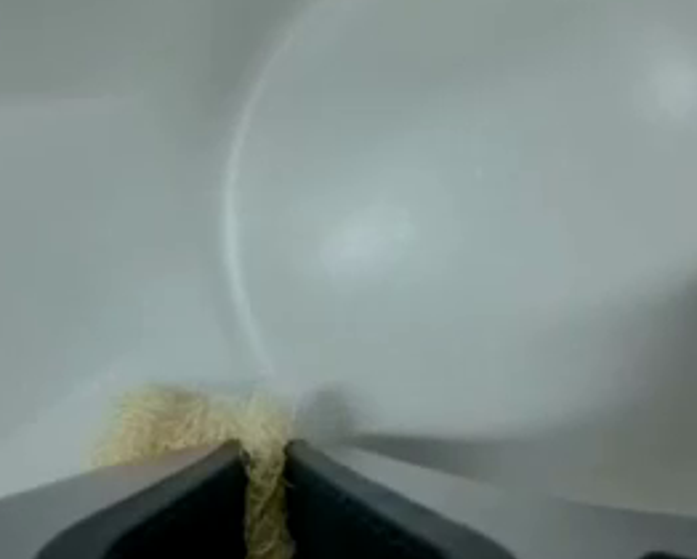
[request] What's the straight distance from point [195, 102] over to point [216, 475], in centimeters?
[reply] 11.7 centimeters.
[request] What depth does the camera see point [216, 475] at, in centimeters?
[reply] 8.5 centimeters.
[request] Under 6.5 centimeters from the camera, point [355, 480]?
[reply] No.
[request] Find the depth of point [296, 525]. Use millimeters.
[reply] 99 millimeters.
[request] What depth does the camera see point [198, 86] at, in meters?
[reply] 0.122 meters.
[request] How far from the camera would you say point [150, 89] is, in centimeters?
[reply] 11.8 centimeters.
